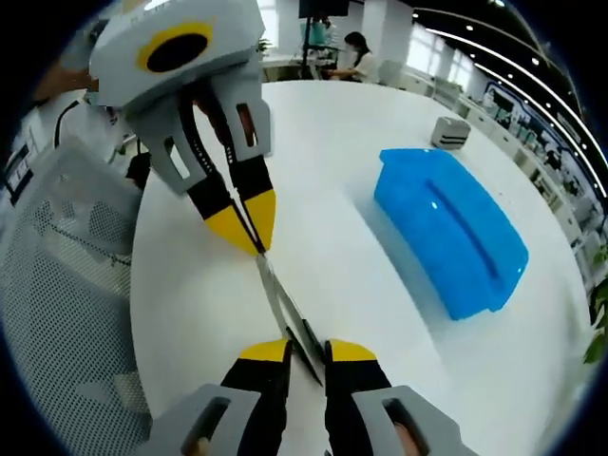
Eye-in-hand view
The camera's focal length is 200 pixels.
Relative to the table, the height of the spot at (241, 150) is 3.2 inches.
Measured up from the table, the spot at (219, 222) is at 1.8 inches.
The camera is 5.6 inches above the table.
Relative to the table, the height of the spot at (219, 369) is 0.0 inches.
